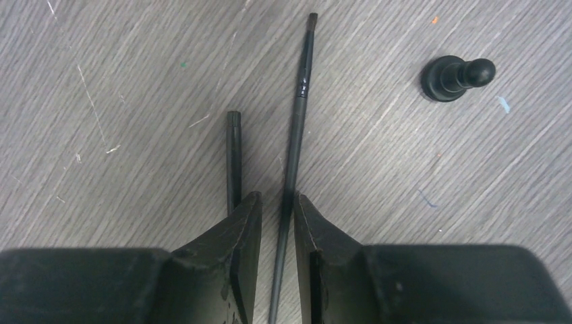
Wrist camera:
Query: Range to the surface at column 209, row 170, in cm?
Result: 14.8
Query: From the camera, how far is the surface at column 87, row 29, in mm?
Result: 137
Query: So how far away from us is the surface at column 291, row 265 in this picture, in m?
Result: 0.158
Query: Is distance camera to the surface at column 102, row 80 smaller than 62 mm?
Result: no
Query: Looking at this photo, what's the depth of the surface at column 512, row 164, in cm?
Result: 14.7
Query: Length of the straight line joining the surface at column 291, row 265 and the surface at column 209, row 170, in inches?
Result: 2.6
